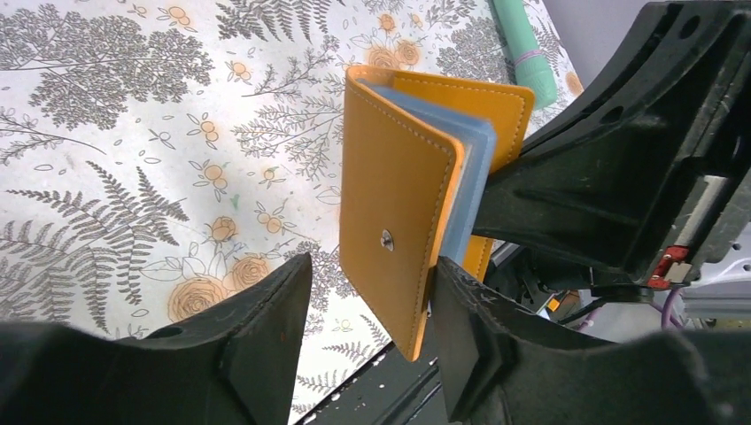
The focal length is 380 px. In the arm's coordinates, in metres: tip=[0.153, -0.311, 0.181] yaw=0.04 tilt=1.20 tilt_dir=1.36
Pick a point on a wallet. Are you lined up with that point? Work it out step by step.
Wallet: pixel (423, 195)
Spot straight below the gripper: (255, 289)
Gap right in the image ≈ 0.000 m
Gap up in the image ≈ 0.020 m
Image right, in the arm's axes = (cos(yaw), sin(yaw)) = (cos(0.04), sin(0.04)) = (0.999, 0.040)
Image up, in the arm's axes = (-sin(yaw), cos(yaw)) = (-0.040, 0.999)
Move = gap right · image right + gap up · image up = 0.000 · (0.999, 0.040) + 0.020 · (-0.040, 0.999) = (-0.001, 0.020) m
Target = tip + move = (0.153, -0.311) + (-0.001, 0.020) = (0.152, -0.291) m
Length of the move = √((-0.001)² + 0.020²) = 0.02002 m
Lined up (within 0.02 m)? 0.02002 ≥ 0.02, so no
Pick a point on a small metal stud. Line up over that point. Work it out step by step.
Small metal stud: pixel (387, 241)
Spot straight below the gripper: (255, 289)
Gap right in the image ≈ 0.006 m
Gap up in the image ≈ 0.010 m
Image right, in the arm's axes = (cos(yaw), sin(yaw)) = (cos(0.04), sin(0.04)) = (0.999, 0.040)
Image up, in the arm's axes = (-sin(yaw), cos(yaw)) = (-0.040, 0.999)
Move = gap right · image right + gap up · image up = 0.006 · (0.999, 0.040) + 0.010 · (-0.040, 0.999) = (0.006, 0.010) m
Target = tip + move = (0.153, -0.311) + (0.006, 0.010) = (0.159, -0.301) m
Length of the move = √(0.006² + 0.010²) = 0.012 m
Already lined up (within 0.02 m)? 0.012 < 0.02, so yes
